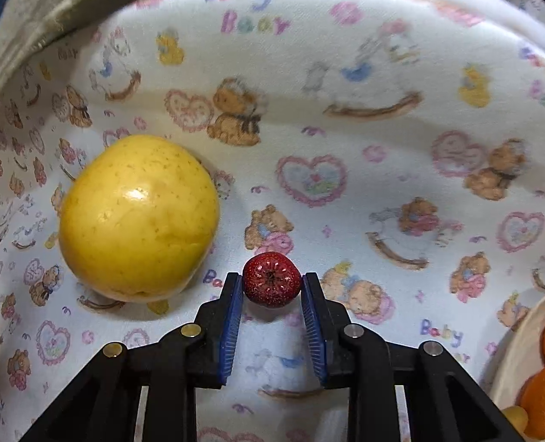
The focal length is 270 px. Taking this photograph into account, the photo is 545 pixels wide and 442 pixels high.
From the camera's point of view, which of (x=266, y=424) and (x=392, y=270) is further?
(x=392, y=270)

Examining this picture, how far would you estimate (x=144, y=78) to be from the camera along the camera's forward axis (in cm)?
11.2

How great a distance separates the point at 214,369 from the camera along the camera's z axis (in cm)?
6.4

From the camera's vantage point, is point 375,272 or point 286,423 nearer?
point 286,423

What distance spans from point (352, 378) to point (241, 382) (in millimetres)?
70

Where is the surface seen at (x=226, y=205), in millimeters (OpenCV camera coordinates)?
(-28, -10, 158)

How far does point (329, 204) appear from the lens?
137 millimetres

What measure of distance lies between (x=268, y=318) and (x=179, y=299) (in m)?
0.05

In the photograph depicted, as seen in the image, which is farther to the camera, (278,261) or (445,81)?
(278,261)

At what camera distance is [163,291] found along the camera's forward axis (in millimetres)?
107

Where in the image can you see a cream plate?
(530, 357)

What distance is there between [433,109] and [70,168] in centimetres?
26.0

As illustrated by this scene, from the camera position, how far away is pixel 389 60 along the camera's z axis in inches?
3.09

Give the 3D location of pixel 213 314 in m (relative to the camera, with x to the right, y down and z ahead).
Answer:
(-0.020, 0.033, 0.087)

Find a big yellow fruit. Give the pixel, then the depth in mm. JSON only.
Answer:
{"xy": [138, 217], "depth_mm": 92}

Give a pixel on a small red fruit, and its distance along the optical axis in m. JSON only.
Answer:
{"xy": [272, 279], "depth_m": 0.113}

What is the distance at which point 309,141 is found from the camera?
4.60 inches

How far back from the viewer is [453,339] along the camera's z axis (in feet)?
0.38

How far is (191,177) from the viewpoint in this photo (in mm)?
110

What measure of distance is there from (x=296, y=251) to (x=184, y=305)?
7.2 cm
